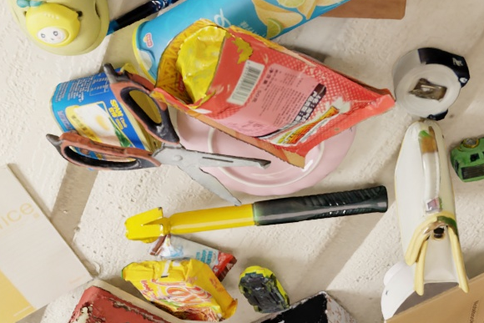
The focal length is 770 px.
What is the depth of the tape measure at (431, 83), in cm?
75.8
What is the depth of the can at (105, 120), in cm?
79.0
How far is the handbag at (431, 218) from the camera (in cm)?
77.2
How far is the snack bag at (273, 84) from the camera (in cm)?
69.0
